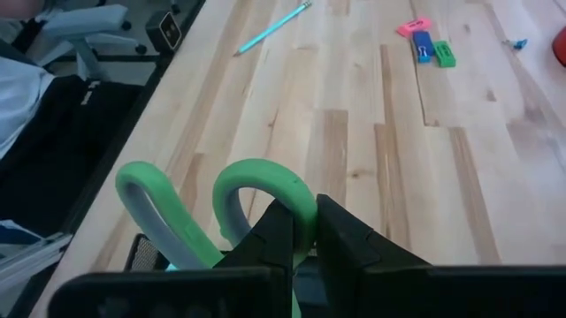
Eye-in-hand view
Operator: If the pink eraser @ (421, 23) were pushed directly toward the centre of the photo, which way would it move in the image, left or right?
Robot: left
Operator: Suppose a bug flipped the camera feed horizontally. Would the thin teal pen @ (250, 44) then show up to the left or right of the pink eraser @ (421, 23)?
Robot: right
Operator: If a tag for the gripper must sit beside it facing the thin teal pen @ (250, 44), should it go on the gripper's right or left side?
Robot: left
